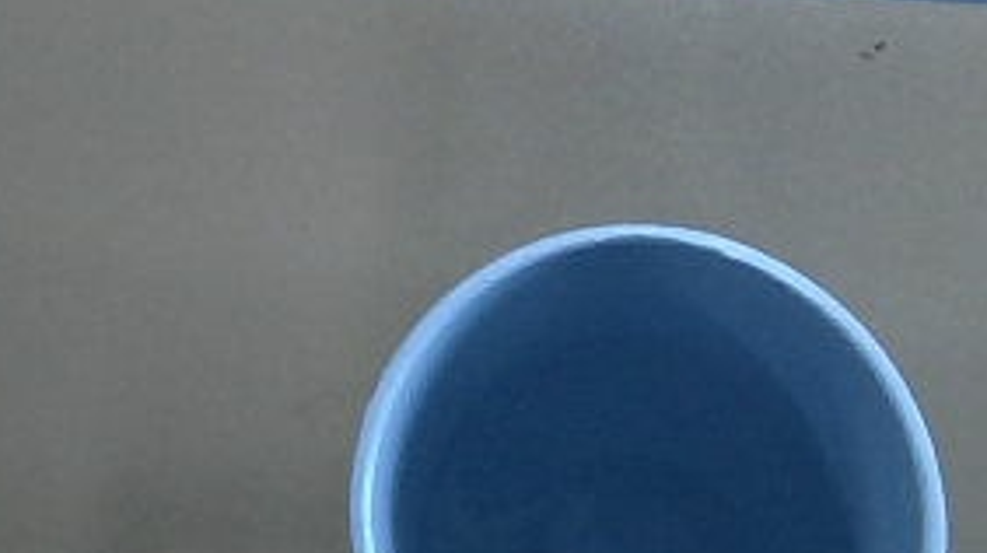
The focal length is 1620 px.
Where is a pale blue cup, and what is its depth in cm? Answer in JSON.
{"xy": [649, 516], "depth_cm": 30.6}
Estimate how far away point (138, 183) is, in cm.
36.1
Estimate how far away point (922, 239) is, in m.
0.327
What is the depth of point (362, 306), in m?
0.342
